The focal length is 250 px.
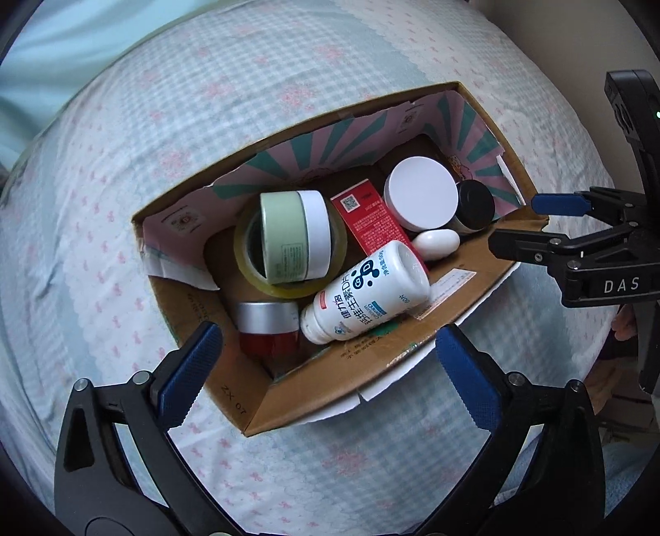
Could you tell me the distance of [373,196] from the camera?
21.6 cm

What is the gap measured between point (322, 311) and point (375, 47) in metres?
0.384

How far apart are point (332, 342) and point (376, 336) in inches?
1.99

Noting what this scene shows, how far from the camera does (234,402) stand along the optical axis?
13.9 centimetres

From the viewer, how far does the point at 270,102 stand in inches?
10.28

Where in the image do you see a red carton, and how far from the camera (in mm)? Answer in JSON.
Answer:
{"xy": [371, 224], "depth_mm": 212}

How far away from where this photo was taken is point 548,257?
0.095m

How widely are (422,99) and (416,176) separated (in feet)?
0.245

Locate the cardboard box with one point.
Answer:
(484,252)

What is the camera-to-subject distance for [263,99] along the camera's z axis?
0.261 metres

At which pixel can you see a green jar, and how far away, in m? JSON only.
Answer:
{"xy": [295, 239], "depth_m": 0.157}

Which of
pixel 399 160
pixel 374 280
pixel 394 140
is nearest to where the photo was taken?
pixel 374 280

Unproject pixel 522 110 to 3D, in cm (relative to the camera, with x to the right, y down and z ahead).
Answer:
(35.5, -26.2, 31.0)

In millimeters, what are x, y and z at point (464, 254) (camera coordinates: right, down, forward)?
(129, 2, 220)

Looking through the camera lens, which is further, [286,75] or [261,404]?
[286,75]

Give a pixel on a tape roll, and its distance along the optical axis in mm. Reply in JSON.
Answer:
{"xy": [247, 243], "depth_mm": 196}

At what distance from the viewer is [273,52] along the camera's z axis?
0.899 ft

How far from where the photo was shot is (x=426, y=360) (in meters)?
0.236

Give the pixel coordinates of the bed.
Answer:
[123, 123]

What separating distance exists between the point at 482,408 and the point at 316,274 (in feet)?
0.433

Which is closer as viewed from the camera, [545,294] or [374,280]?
[374,280]

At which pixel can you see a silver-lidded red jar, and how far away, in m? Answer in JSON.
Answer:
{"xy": [268, 325], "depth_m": 0.180}

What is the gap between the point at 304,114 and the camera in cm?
26.3
